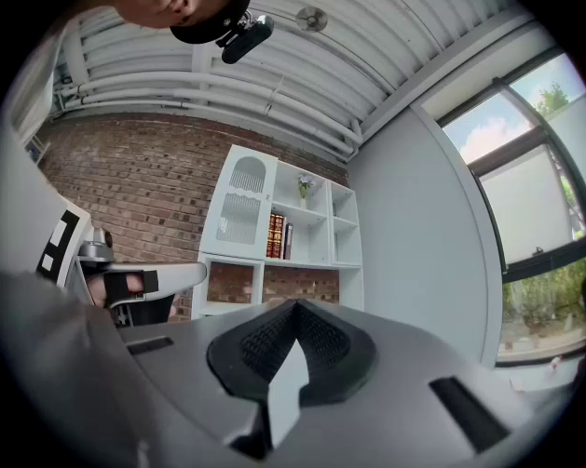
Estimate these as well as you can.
Depth order question: does the arched glazed door come after the point at (414, 237) going away from the camera?
=> No
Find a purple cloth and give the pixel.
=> I'd need a view that shows the purple cloth, and this one doesn't.
Taking 60 cm as the threshold, is the point at (299, 238) beyond it from the camera?
=> Yes
